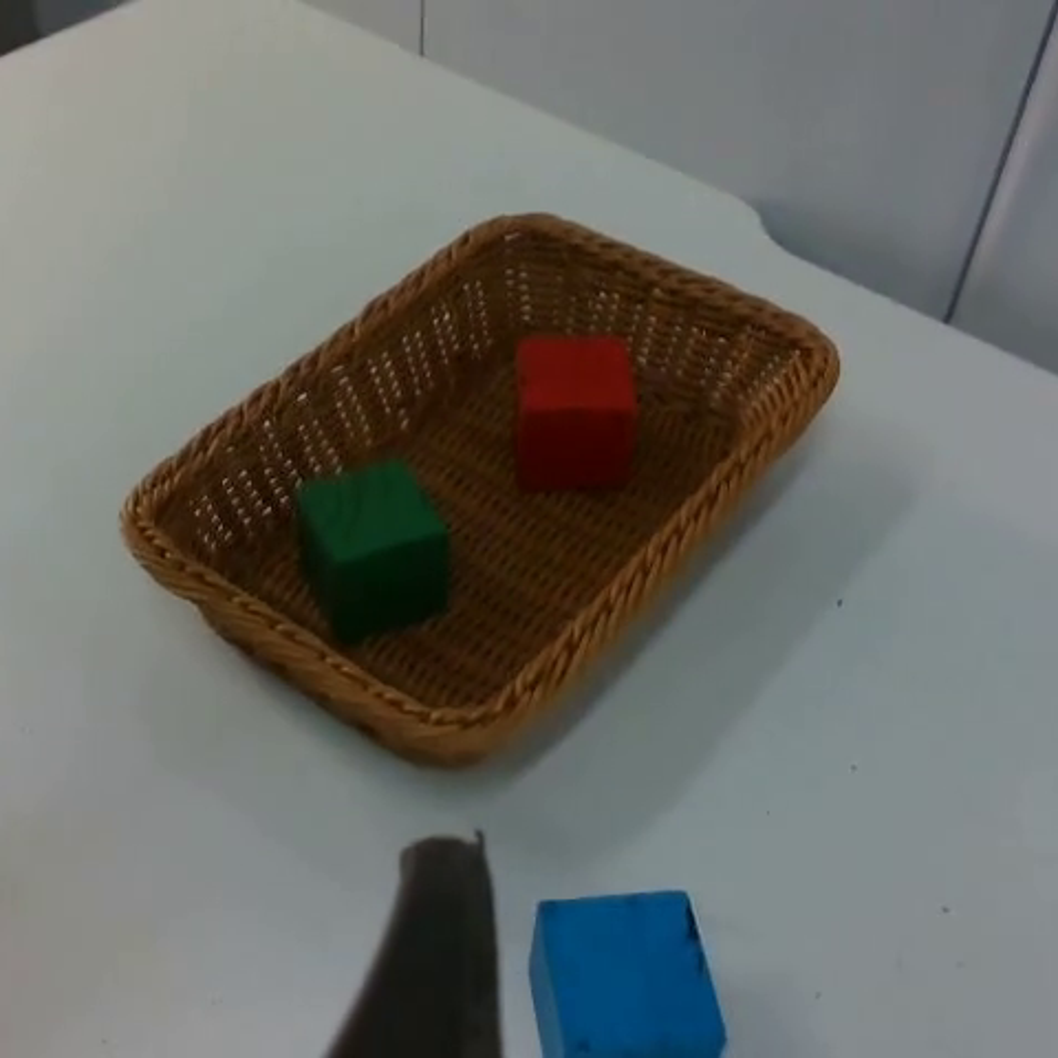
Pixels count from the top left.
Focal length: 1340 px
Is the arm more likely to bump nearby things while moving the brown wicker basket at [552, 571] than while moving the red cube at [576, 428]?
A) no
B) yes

B

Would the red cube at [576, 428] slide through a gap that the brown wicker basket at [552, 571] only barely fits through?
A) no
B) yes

B

